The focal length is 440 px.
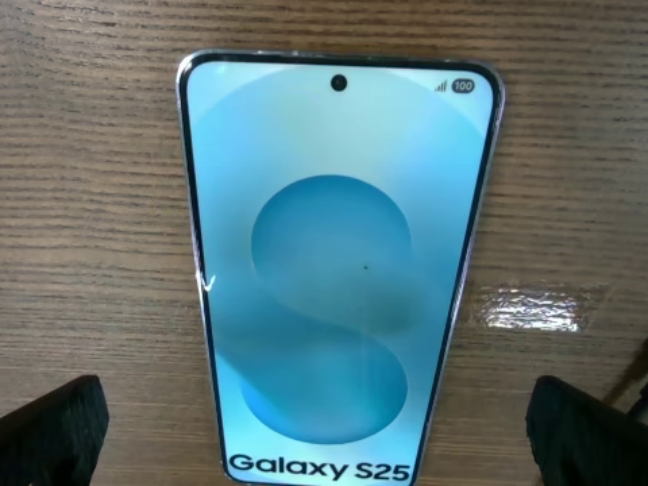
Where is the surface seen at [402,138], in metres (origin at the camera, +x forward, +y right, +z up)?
(0.099, 0.018, 0.024)

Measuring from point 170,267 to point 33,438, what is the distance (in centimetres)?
6.0

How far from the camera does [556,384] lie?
86mm

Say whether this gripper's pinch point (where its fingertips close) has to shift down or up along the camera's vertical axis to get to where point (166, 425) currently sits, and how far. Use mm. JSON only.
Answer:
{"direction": "down", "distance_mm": 32}

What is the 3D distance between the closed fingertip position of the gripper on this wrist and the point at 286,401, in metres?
0.05

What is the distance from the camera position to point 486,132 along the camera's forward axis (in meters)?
0.10

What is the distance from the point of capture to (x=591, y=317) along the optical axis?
0.13 m

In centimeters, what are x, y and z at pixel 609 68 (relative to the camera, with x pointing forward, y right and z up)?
(10.0, 6.6, 4.0)

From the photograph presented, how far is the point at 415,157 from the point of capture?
10.1 cm

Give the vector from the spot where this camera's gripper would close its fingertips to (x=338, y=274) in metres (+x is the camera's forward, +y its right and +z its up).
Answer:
(0.021, 0.005, 0.026)

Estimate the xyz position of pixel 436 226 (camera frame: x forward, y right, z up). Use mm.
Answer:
(109, 28, 4)

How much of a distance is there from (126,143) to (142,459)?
4.82 inches

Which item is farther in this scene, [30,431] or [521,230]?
[521,230]

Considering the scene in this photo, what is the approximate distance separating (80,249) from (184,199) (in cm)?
3.6

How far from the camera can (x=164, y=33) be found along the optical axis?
3.84 inches

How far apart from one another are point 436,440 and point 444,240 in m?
0.09

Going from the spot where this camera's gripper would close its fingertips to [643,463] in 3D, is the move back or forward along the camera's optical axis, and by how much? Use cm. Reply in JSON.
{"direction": "back", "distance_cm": 3.2}

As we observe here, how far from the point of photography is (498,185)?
0.372ft

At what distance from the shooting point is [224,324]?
0.408ft

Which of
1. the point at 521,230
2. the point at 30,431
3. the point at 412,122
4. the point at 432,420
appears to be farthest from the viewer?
the point at 432,420

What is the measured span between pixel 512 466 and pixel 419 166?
0.13 m

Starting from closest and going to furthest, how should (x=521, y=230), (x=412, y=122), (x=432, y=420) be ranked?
1. (x=412, y=122)
2. (x=521, y=230)
3. (x=432, y=420)

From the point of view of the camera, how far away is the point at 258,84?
9.4 centimetres

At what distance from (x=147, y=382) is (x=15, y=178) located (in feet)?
0.25

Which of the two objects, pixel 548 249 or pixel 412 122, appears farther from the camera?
pixel 548 249

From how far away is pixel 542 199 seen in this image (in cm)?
11.5
